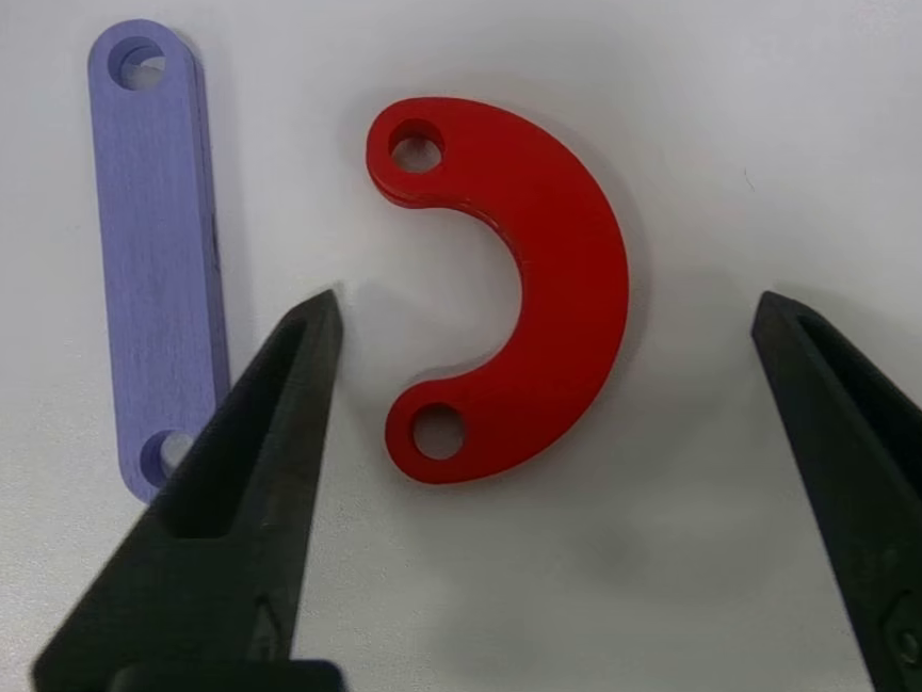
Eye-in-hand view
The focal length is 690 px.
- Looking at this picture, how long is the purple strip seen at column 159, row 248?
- 7.4 centimetres
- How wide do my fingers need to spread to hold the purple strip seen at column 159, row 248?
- 1.9 centimetres
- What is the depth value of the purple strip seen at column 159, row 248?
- 11.9 centimetres
